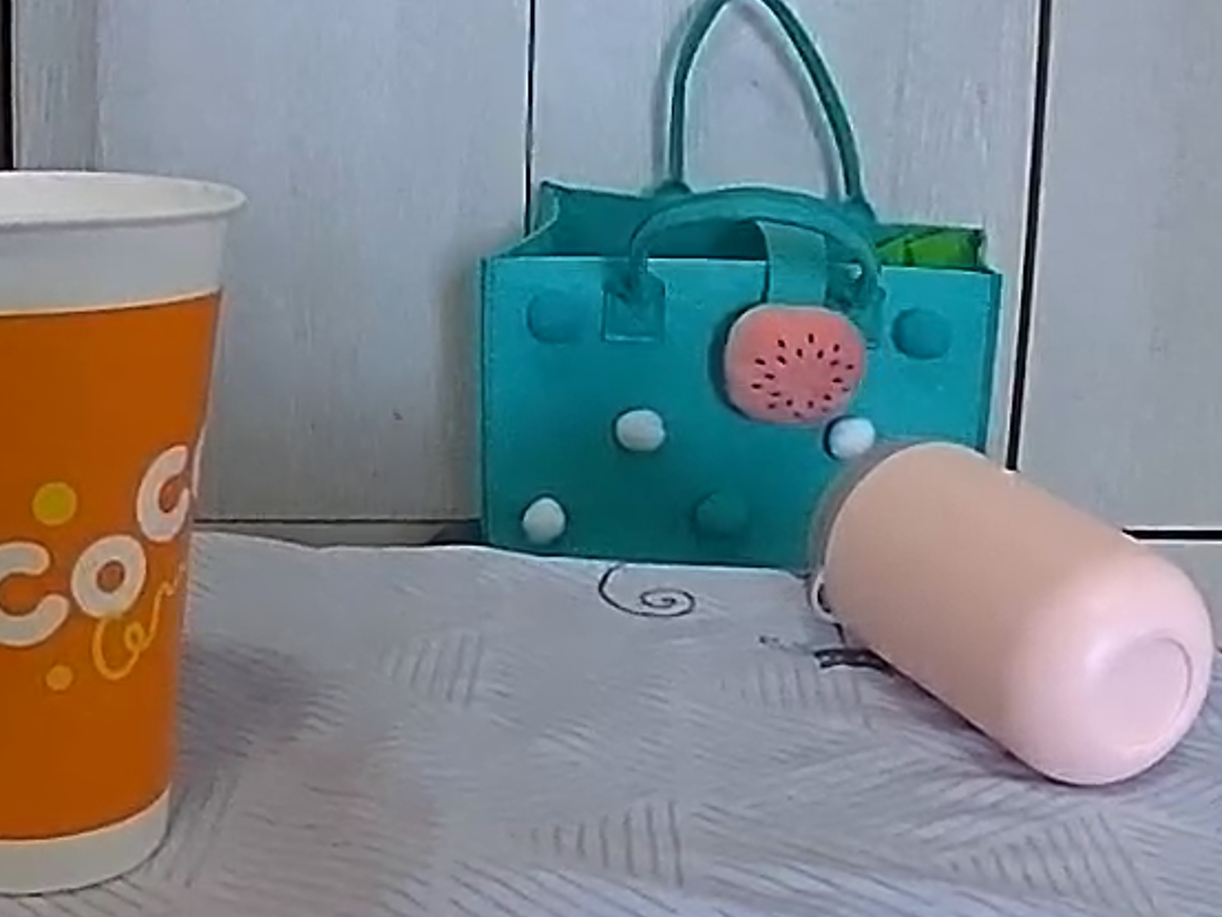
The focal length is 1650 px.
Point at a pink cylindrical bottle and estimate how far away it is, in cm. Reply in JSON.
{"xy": [1019, 630], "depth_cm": 37.5}
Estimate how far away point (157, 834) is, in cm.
33.2
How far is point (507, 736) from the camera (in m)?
0.394
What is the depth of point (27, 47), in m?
1.008
